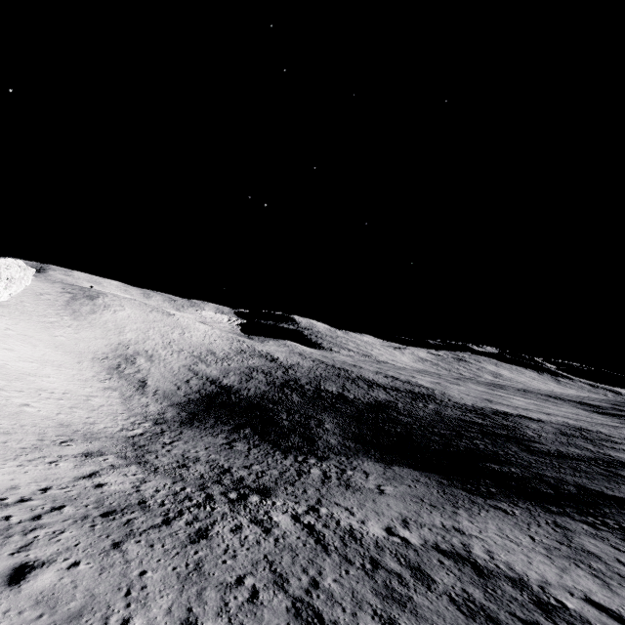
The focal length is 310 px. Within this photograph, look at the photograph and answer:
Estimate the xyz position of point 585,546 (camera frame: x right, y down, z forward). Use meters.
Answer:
(14.53, 12.45, 16.64)

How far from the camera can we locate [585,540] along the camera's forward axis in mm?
17375

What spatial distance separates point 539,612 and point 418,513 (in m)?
9.45

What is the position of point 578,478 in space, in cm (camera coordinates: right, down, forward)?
(2400, 1493, 2819)

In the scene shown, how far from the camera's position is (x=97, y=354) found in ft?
193

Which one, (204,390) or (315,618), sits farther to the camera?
(204,390)

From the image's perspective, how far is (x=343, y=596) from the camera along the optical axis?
10.6 meters

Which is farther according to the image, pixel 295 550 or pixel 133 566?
pixel 295 550

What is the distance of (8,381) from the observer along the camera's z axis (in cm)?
3500

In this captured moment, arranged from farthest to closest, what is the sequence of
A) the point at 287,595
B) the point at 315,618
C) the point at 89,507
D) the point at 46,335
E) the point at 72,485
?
the point at 46,335 > the point at 72,485 > the point at 89,507 > the point at 287,595 > the point at 315,618

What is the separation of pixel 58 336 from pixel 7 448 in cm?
4446

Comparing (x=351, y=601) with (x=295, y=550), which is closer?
(x=351, y=601)

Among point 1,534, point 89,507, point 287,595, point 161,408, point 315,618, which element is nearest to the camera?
point 315,618

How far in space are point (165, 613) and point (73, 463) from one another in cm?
1805

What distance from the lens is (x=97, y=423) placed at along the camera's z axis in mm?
35562

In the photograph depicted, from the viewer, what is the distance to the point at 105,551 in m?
11.3

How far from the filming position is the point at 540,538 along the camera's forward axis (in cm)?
1727

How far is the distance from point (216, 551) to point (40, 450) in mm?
18795

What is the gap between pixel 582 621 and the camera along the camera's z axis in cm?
1058

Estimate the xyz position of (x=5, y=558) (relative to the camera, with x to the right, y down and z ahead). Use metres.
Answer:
(-9.67, 7.74, 9.84)

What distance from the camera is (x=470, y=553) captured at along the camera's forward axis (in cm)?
1495

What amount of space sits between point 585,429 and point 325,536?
2356 inches

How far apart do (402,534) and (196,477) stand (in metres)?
15.1
